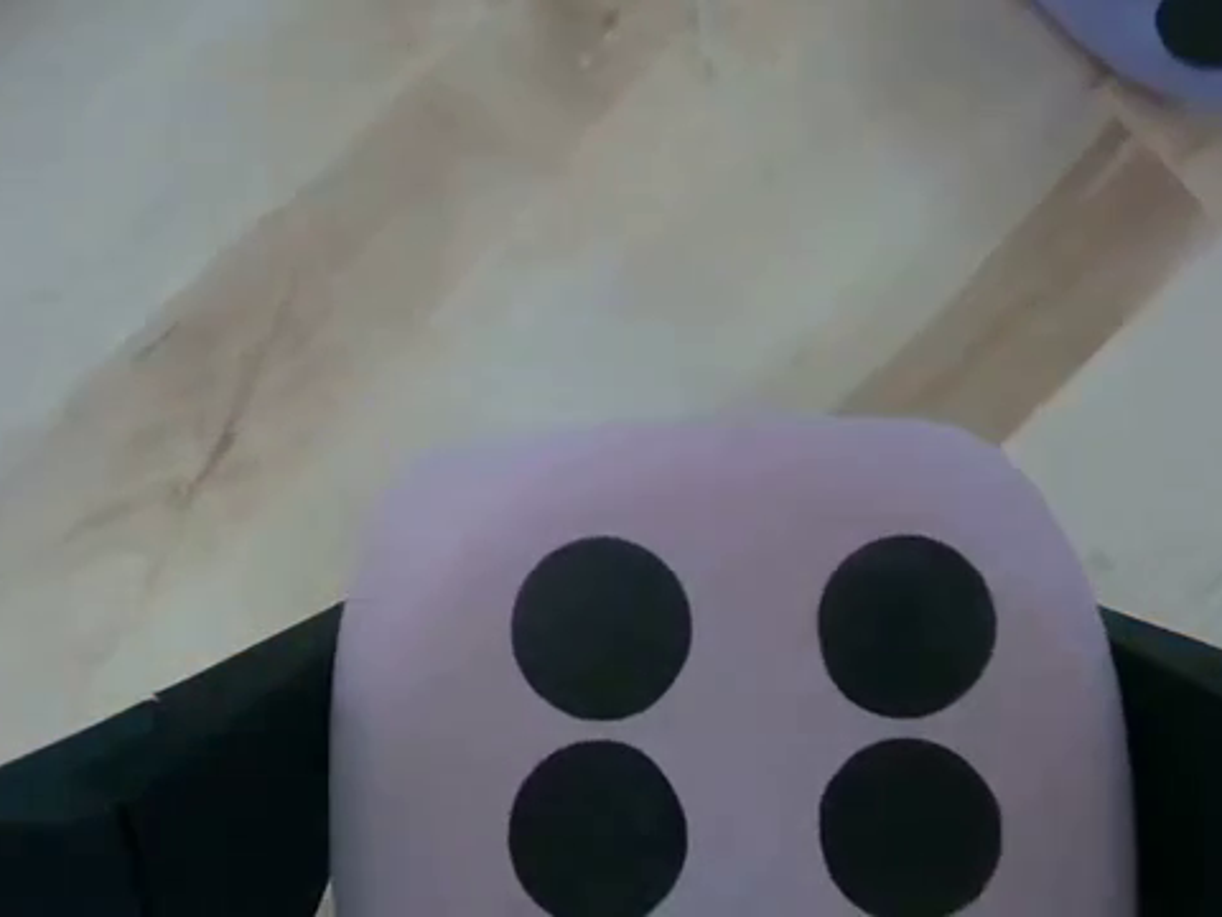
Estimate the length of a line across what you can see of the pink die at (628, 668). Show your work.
True span: about 7.1 cm
Endpoints: (337, 668), (1111, 668)
Span in pixels = 1111 - 337 = 774 px
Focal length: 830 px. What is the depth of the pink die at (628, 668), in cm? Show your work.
Depth = focal length * true span / span in pixels = 830 * 7.1 / 774 = 7.6 cm
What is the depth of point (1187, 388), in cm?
15.9
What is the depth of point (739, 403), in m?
0.159
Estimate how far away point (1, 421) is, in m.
0.157
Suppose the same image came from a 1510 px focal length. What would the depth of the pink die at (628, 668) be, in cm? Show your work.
Depth = focal length * true span / span in pixels = 1510 * 7.1 / 774 = 13.9 cm
